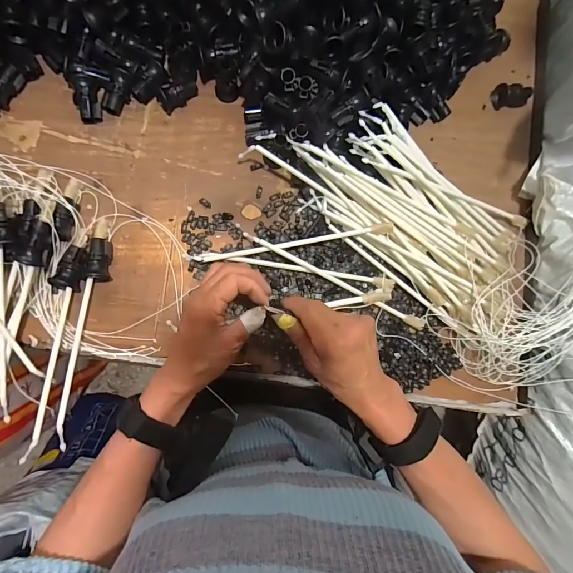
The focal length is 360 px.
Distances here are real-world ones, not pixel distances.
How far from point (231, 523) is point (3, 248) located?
0.35 m

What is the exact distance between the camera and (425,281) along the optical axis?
0.43 meters

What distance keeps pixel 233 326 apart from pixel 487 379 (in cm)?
32.8

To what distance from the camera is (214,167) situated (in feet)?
1.46

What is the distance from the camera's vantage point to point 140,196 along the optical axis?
1.402 ft

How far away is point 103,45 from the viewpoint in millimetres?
400

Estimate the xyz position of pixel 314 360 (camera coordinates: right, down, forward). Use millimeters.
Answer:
(26, 67, 329)

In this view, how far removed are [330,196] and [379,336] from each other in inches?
7.06

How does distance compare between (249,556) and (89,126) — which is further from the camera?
(89,126)

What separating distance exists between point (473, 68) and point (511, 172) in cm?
15.3

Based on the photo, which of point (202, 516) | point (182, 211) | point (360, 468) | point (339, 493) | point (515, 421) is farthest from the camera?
point (515, 421)

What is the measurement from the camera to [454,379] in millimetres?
445

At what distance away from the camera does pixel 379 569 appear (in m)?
0.20

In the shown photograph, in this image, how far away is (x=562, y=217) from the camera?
0.44 meters

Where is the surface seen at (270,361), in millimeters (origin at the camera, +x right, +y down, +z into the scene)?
(-19, 88, 420)

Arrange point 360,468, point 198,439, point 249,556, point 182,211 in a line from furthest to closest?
point 182,211, point 360,468, point 198,439, point 249,556

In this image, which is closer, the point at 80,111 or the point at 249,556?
the point at 249,556

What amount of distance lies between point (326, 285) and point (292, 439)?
0.18m

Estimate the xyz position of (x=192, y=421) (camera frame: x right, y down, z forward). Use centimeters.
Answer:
(-8.2, 11.8, 31.4)

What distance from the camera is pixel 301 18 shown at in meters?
0.40

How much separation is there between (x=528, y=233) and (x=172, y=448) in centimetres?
49.2

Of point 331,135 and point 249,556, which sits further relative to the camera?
point 331,135

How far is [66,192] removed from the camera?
1.325 ft
